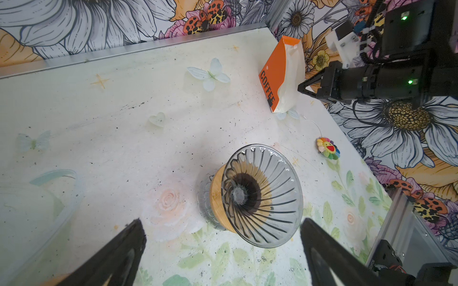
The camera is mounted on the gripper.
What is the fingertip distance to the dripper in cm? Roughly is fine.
roughly 16 centimeters

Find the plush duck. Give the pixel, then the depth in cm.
I can't answer that: there isn't a plush duck in the photo.

